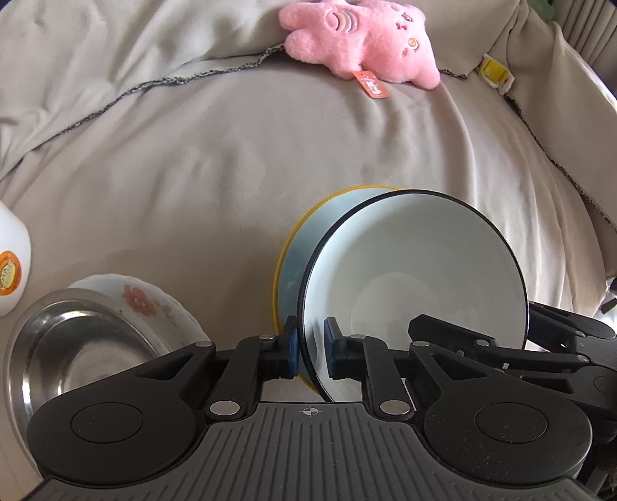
Is the point at (228, 36) located more distant from the camera compared to the point at (194, 22)? Return JSON.
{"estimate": true}
Which is nearer to the camera, would you say: the point at (231, 313) or the point at (402, 167)? Return JSON.
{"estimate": "point at (231, 313)"}
Compare the point at (228, 427) with the point at (300, 390): which one is closer to the camera? Return JSON.
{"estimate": "point at (228, 427)"}
How far does the point at (231, 313) sit from the point at (429, 80)? I need it in m. Return JSON.
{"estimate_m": 0.418}
What's the camera depth reading for the point at (429, 80)? I need it in m. Return JSON.
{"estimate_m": 0.352}
From the point at (194, 22), how far is the point at (228, 427)? I need it in m. Return JSON.
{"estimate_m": 0.409}
how far between the point at (300, 390) and the point at (228, 36)
I need it in m. Return JSON.
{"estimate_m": 0.426}
